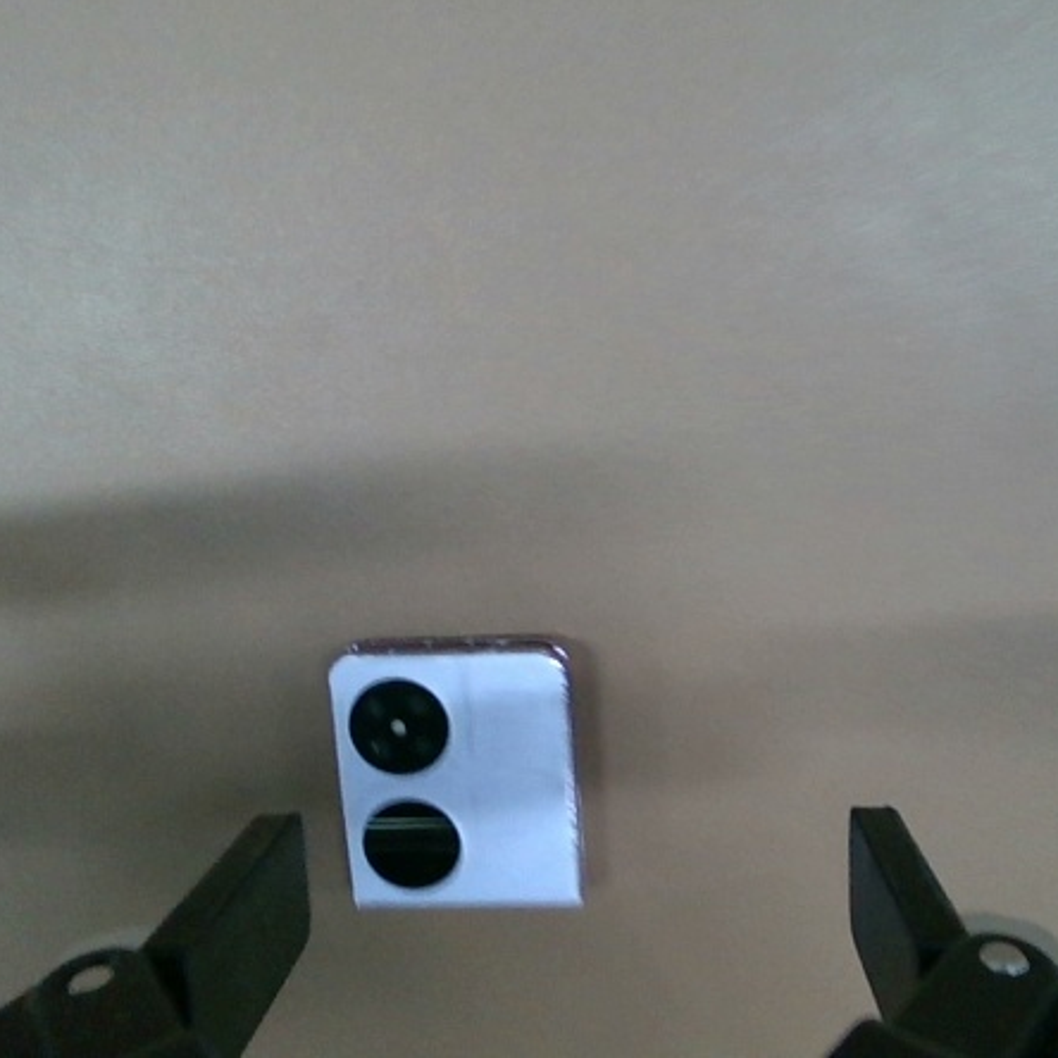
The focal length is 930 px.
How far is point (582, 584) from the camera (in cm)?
28.7
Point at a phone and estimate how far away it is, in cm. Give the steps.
Position in the image: (458, 773)
Edges: (448, 640), (464, 906)
Span in pixels = √((464 − 448)² + (906 − 640)²) = 266 px
Actual span ≈ 8.6 cm
Depth = focal length × actual span ÷ span in pixels = 930 × 8.6 ÷ 266 = 30.1 cm
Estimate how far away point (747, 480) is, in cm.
27.8
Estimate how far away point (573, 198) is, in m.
0.269
